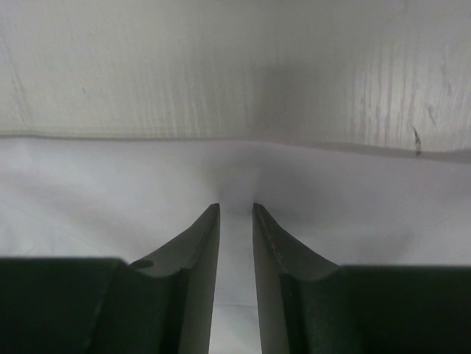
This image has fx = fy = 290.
How far is it, along the gripper's heading, from the fingertips to the white cloth @ (110, 192) (cm)? Answer in a sentence.
In the gripper's forward direction, the gap from the tips to the white cloth @ (110, 192) measures 2.6 centimetres.
right of the claw: the white cloth @ (110, 192)? Write 1 for yes and 0 for no.
0
